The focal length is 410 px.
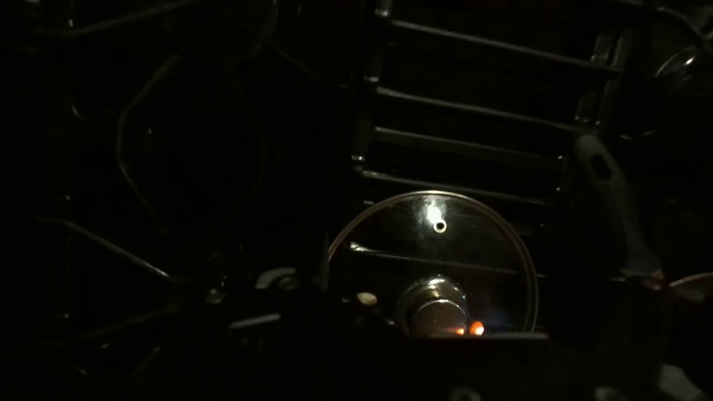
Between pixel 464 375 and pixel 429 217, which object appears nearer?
pixel 464 375

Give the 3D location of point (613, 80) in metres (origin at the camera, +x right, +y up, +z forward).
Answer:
(0.221, 0.106, 0.355)

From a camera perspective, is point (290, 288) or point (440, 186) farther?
point (440, 186)

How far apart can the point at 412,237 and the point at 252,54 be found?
0.617 feet

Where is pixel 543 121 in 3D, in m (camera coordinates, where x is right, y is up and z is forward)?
(0.161, 0.070, 0.356)

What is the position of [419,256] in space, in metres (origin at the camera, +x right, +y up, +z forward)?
(0.051, -0.045, 0.340)

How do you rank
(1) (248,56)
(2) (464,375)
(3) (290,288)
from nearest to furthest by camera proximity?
(2) (464,375), (3) (290,288), (1) (248,56)

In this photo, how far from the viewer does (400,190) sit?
35.1 cm

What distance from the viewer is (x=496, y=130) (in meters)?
0.362

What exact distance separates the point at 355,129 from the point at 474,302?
178 millimetres

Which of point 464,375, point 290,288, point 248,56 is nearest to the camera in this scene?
point 464,375

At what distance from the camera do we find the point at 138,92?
287mm

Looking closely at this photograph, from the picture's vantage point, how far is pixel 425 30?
31.3cm

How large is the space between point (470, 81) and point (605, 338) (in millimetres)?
297

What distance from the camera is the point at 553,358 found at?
8.9cm

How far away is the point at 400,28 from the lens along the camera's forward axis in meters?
0.315

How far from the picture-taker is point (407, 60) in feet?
1.110

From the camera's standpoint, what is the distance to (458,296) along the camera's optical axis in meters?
0.330

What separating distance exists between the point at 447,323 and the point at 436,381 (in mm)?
255

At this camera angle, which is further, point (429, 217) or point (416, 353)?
point (429, 217)

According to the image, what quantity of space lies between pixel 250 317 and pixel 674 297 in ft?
0.385

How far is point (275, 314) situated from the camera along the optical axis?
111 mm
